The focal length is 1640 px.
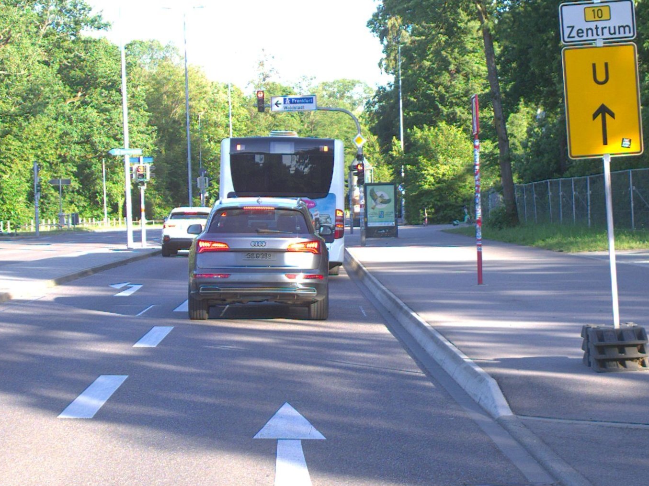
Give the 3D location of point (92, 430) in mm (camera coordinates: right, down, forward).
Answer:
(-1574, 1266, 11090)

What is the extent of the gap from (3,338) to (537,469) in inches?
383

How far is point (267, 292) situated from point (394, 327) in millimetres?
1699

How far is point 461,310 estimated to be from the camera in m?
20.9

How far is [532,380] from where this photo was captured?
12943 mm

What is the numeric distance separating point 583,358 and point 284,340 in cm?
504

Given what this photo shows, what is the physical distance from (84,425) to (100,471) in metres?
1.97

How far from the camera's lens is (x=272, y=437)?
10.9 m

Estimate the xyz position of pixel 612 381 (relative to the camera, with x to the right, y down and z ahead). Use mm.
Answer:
(2227, 1061, 12750)

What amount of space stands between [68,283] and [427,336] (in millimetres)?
13222

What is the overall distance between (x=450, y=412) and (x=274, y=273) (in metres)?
8.80

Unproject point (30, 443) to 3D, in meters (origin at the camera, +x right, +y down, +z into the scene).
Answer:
(-1.88, 1.28, 10.48)

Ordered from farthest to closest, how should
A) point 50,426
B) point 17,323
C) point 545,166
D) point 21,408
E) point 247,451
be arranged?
point 545,166, point 17,323, point 21,408, point 50,426, point 247,451

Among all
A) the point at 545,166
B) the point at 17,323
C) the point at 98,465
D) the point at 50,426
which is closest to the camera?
the point at 98,465

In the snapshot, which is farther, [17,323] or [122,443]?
[17,323]

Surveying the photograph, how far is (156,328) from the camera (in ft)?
65.9

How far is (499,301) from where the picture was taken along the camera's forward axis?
2225 centimetres

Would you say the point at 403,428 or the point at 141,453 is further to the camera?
the point at 403,428

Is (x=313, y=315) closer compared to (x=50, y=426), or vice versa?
(x=50, y=426)

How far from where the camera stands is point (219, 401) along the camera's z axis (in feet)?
42.1

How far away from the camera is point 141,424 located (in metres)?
11.5

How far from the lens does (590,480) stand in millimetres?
9227

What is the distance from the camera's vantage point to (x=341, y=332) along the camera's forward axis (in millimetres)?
19821
